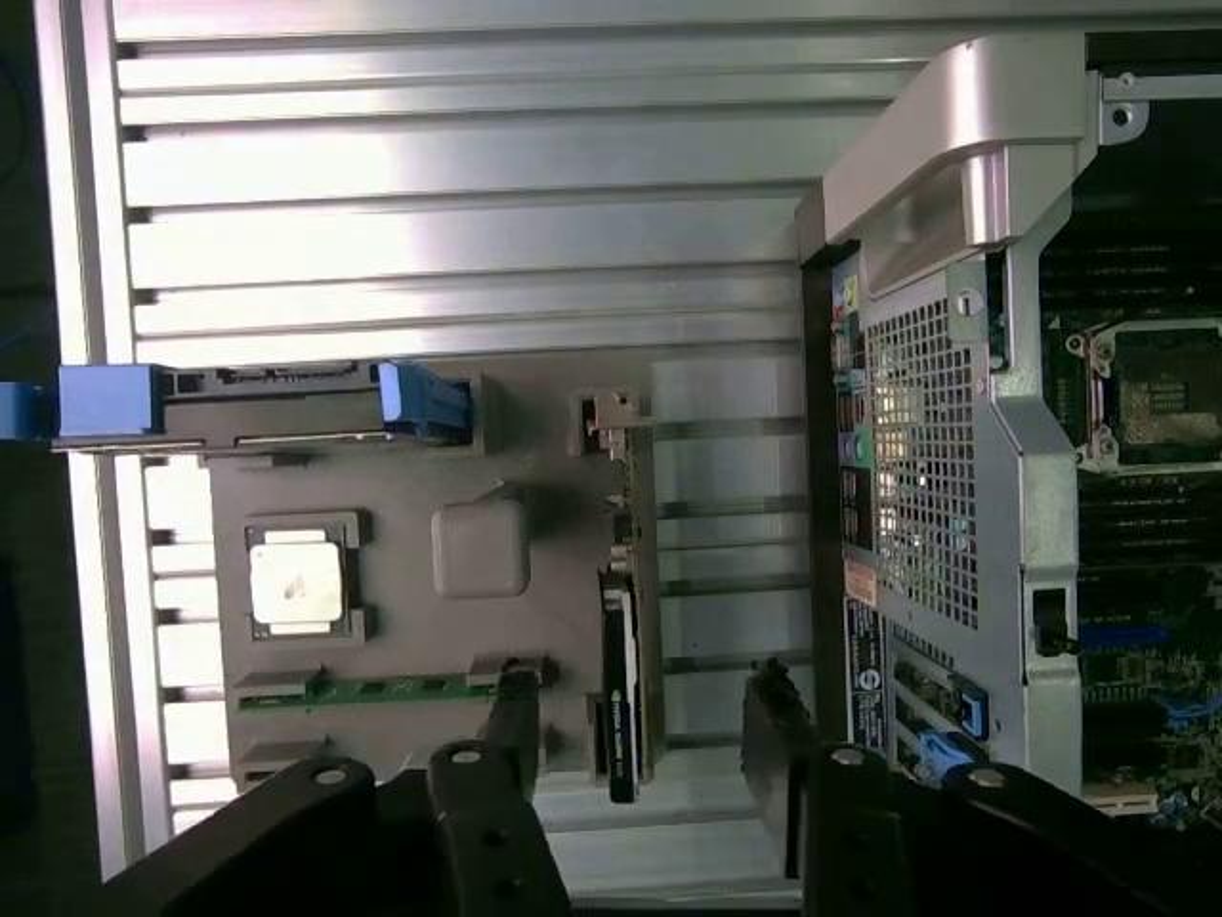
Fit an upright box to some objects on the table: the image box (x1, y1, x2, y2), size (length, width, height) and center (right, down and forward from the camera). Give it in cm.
silver computer case: [798, 32, 1104, 793], [23.2, 4.7, 16.8], [11.6, -0.4, 29.8] cm

